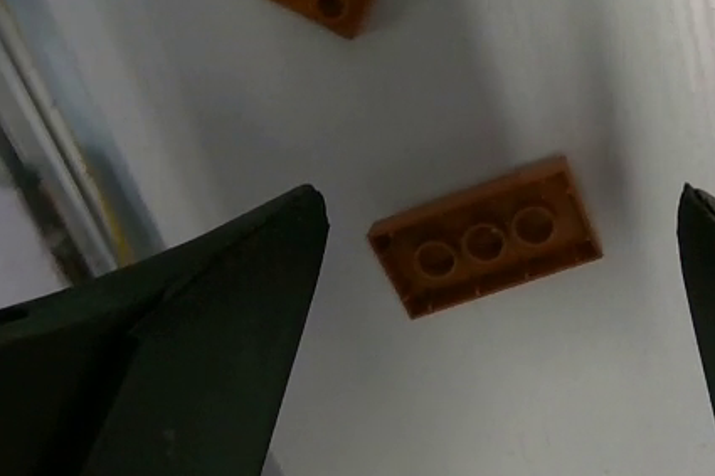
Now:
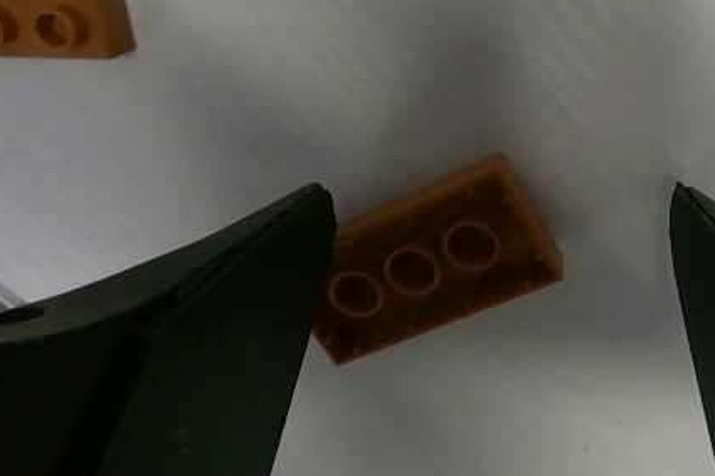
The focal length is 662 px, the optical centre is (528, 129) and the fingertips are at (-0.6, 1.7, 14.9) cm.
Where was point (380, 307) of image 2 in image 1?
[453, 272]
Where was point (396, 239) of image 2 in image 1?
[477, 217]
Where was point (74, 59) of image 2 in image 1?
[327, 29]
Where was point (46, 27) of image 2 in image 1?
[326, 1]
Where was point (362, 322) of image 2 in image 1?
[436, 284]
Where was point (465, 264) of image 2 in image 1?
[527, 241]
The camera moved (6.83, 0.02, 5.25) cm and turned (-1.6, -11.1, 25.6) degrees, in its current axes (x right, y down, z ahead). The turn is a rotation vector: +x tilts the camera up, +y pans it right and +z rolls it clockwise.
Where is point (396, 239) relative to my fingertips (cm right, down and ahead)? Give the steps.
Match in image 1: (477, 217)
Lens distortion: small
With the camera's turn undone = (477, 217) rotated by (1.6, 11.1, -25.6) degrees = (641, 185)
Shift in x = 641 - 396 = 245 px
Pixels from centre = 641 - 528 = 113 px
Depth = (focal length * move right - pixels from centre * move ahead) / shift = (662 * 6.83 - 113 * 5.25) / 245 = (4521.46 - 593.25) / 245 = 3928.21 / 245 = 16.0 cm
Right of the camera = (x - centre x) * depth / focal length = (396 - 528) * 16.0 / 662 = -3.2 cm
Down from the camera = (y - centre y) * depth / focal length = (239 - 129) * 16.0 / 662 = 2.7 cm
From the fingertips = (right, down, depth) - fingertips = (-3.2, 2.7, 16.0) - (-0.6, 1.7, 14.9) = (-2.6, 1.0, 1.1) cm
Between the fingers? maybe
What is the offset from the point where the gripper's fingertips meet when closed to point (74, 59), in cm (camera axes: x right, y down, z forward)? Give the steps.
Match in image 1: (327, 29)
Lens distortion: small
With the camera's turn undone = (327, 29) rotated by (1.6, 11.1, -25.6) degrees = (430, 81)
Shift in x = 430 - 74 = 356 px
Pixels from centre = 430 - 528 = -98 px
Depth = (focal length * move right - pixels from centre * move ahead) / shift = (662 * 6.83 - (-98) * 5.25) / 356 = (4521.46 - (-514.5)) / 356 = 5035.96 / 356 = 14.1 cm
Right of the camera = (x - centre x) * depth / focal length = (74 - 528) * 14.1 / 662 = -9.7 cm
Down from the camera = (y - centre y) * depth / focal length = (59 - 129) * 14.1 / 662 = -1.5 cm
From the fingertips = (right, down, depth) - fingertips = (-9.7, -1.5, 14.1) - (-0.6, 1.7, 14.9) = (-9.1, -3.2, -0.8) cm
Between the fingers? no
